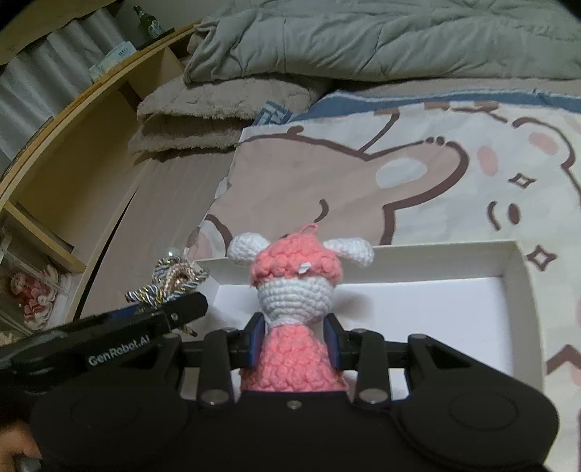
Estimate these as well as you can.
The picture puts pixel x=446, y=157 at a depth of 11 inches.
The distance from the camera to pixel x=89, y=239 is 21 inches.
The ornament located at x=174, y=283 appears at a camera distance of 7 inches.
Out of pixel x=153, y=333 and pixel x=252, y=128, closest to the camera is pixel x=153, y=333.
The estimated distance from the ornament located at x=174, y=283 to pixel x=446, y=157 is 13 inches.
